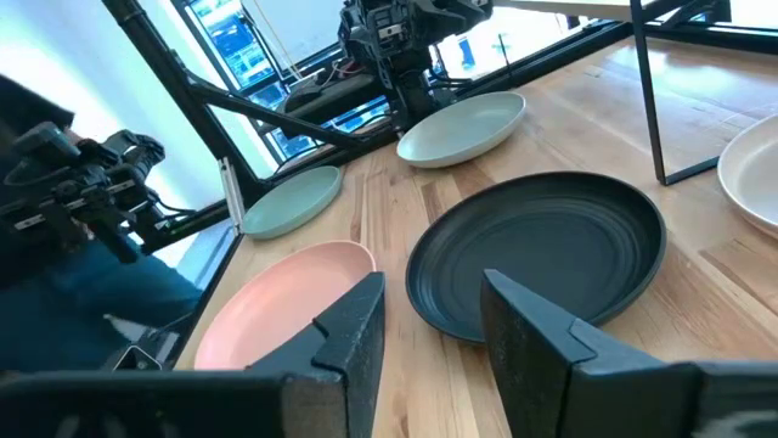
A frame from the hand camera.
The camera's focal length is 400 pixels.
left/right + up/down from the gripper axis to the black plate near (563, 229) 13.2 centimeters to the right; 7.1 centimeters down
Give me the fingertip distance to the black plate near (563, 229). about 26.5 centimeters
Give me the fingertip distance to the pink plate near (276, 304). about 37.8 centimeters
